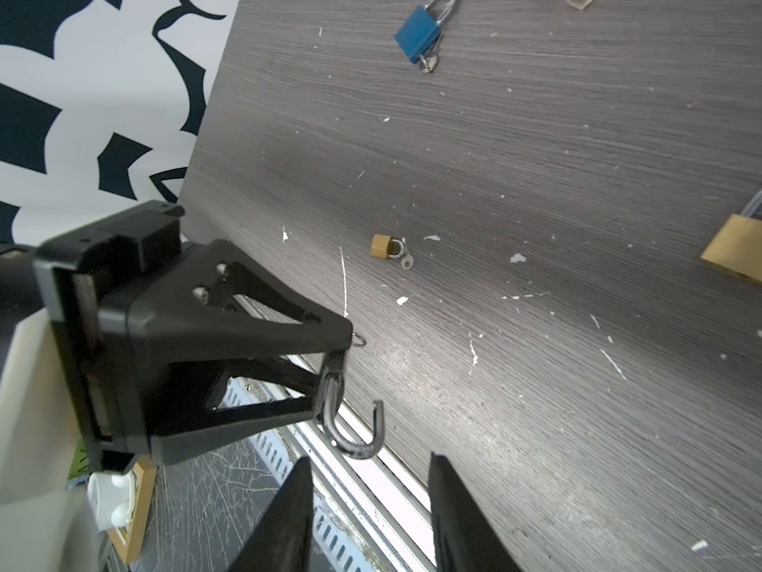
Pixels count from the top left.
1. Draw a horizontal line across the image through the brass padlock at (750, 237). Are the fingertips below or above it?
Below.
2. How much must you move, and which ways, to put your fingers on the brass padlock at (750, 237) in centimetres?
Right: 20.6cm / up: 3.4cm / forward: 10.2cm.
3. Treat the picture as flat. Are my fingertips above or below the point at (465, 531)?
Above.
